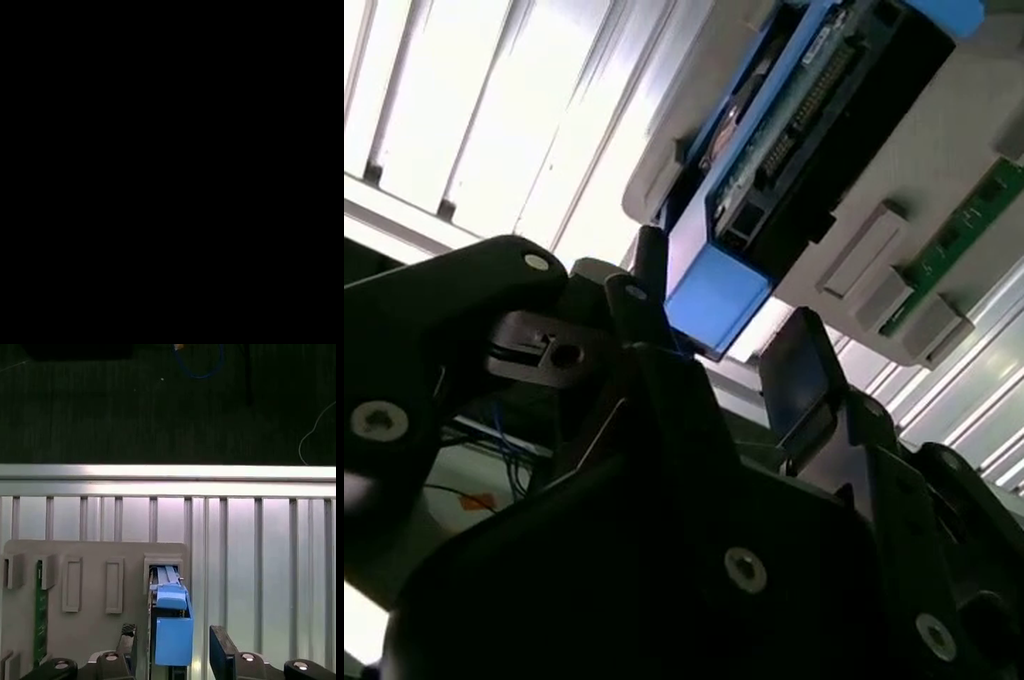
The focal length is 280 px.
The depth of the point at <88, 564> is 0.301 m.
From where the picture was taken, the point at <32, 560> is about 0.299 m away.
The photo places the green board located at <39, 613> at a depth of 0.281 m.
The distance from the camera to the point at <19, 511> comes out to 0.311 m.
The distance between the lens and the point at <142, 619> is 0.301 m.
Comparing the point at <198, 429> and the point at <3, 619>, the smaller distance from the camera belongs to the point at <3, 619>.
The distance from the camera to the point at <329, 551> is 0.320 m.
